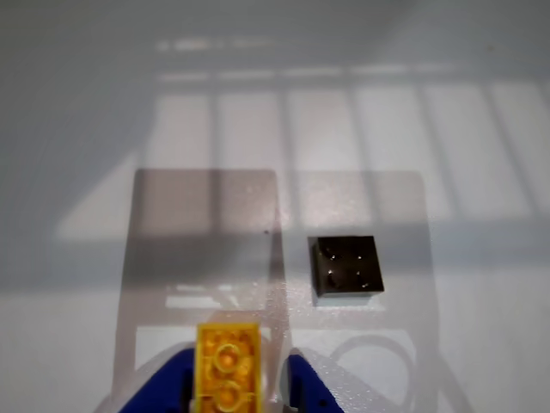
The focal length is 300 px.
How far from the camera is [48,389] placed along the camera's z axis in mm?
86

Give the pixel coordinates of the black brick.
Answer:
[345,268]

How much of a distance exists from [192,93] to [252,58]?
29 millimetres

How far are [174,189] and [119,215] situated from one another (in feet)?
0.065

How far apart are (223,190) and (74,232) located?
5.2 centimetres

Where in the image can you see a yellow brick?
(228, 373)

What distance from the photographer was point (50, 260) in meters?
0.098

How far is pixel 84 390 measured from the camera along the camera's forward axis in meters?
0.086

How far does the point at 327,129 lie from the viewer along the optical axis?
112 mm

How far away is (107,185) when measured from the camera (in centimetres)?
10.5

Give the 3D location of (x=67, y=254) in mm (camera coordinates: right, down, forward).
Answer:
(-68, 14, 98)

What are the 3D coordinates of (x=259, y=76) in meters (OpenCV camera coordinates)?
(-0.006, -0.054, 0.120)

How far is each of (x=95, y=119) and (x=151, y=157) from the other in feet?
0.093

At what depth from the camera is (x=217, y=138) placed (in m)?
0.111

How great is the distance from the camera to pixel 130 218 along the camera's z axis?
102 millimetres

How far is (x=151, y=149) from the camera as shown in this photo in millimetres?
110
